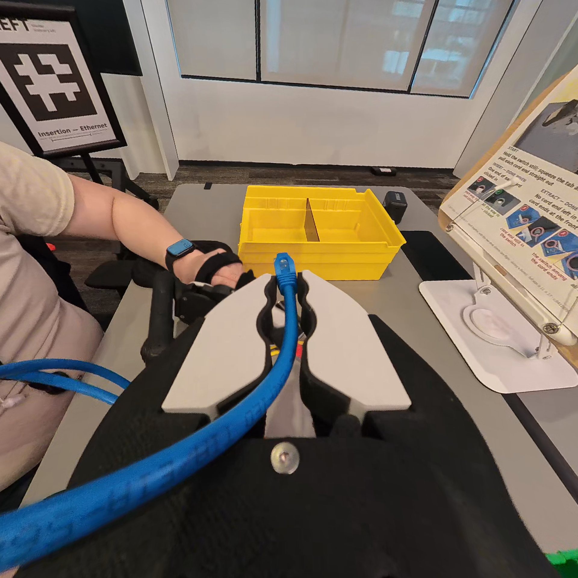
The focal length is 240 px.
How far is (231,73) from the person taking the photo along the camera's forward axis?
225.2cm

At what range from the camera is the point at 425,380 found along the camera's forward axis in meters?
0.070

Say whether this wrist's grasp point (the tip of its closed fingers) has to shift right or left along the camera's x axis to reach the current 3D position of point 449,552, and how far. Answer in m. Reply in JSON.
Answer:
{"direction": "right", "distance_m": 0.027}

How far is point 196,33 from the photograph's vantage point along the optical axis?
2049 mm

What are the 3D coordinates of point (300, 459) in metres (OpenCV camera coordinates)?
(0.002, 0.035, 0.050)

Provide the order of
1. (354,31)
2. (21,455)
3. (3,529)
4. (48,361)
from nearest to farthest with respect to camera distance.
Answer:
(3,529), (48,361), (21,455), (354,31)

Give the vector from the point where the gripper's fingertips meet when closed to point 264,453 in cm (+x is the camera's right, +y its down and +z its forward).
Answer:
(-0.4, 4.1, -9.4)

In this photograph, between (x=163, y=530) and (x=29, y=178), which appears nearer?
(x=163, y=530)

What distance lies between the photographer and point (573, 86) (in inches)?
11.55

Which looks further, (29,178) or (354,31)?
(354,31)

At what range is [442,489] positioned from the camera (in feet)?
0.150

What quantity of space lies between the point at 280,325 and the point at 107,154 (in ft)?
9.691

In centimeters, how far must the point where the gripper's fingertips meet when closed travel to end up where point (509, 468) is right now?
36.6

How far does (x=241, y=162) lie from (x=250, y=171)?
162mm

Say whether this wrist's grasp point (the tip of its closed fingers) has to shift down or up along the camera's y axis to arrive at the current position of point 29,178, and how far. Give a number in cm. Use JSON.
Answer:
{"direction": "up", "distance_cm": 14.8}

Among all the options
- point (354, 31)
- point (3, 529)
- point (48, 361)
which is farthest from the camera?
point (354, 31)

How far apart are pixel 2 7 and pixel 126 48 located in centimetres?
63.0

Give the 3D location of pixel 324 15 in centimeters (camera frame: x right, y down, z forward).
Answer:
(30.6, -234.5, 208.1)

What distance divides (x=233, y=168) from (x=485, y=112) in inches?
111.38

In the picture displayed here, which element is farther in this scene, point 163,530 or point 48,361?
point 48,361

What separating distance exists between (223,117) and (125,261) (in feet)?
8.045

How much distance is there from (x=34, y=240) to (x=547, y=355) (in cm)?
98.8

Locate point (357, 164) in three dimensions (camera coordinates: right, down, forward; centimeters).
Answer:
(82.1, -149.6, 292.2)

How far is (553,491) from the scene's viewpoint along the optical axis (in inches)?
10.71

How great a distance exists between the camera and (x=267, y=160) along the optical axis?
277.0 cm

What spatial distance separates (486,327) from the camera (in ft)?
1.359

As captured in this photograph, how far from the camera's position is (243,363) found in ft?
0.250
